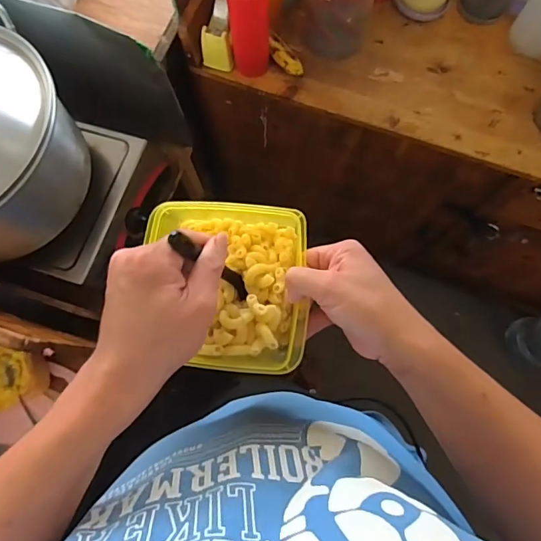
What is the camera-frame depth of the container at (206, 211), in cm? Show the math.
Edges: (227, 202), (227, 371)
Real span parallel to the image plane ≈ 15.3 cm
Span in pixels = 371 - 202 = 169 px
Focal length ≈ 430 px
Depth = focal length · real span / span in pixels = 430 · 15.3 / 169 = 38.9 cm
